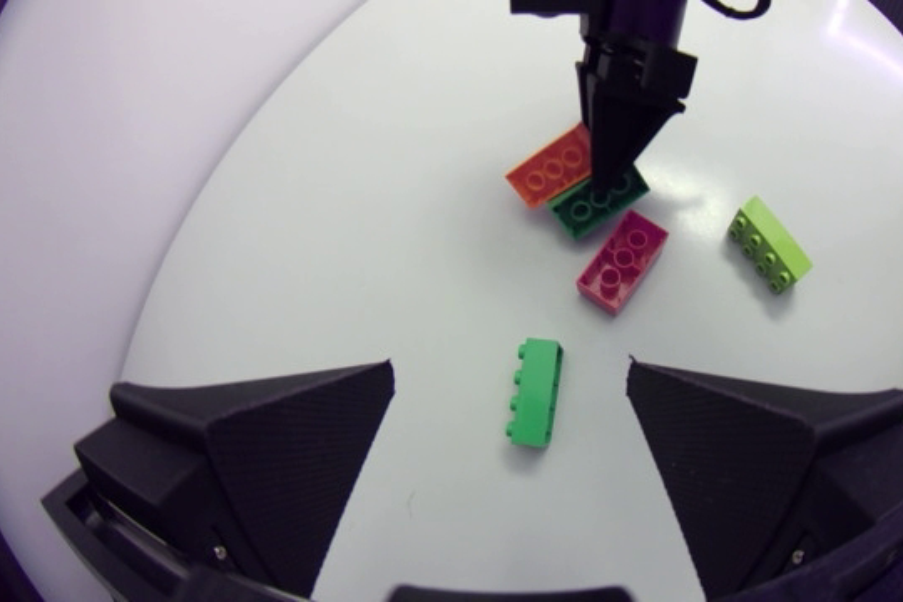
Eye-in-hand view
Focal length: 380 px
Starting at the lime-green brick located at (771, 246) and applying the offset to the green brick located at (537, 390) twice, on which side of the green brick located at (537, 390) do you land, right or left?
Left
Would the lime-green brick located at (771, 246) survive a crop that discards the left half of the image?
Yes
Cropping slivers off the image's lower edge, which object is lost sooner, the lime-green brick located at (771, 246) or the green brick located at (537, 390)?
The green brick
